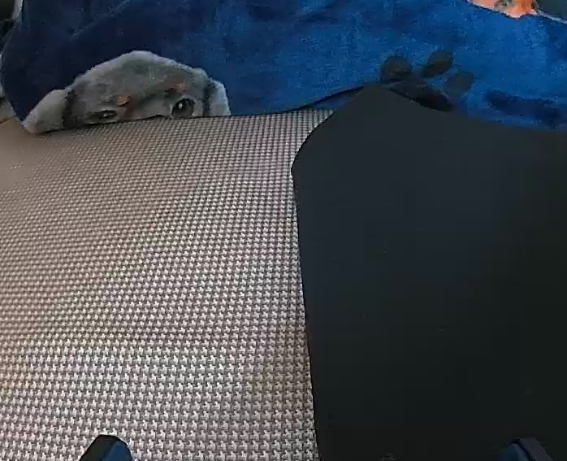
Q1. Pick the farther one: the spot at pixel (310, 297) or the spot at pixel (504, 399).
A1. The spot at pixel (310, 297)

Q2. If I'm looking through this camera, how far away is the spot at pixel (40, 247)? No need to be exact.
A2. Roughly 0.21 metres

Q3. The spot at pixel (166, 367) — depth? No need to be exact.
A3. Roughly 0.16 metres

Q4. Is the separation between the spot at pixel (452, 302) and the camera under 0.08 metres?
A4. Nope

